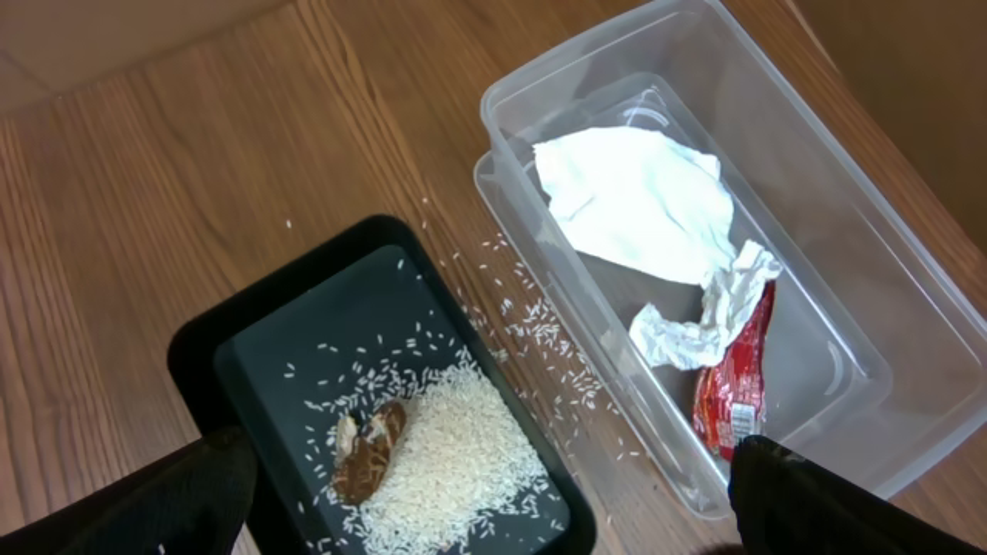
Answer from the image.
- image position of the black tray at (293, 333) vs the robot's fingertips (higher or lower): Higher.
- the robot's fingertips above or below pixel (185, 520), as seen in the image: Above.
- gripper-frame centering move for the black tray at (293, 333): 15.2 centimetres left, 13.0 centimetres down.
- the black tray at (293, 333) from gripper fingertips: 32.0 centimetres.
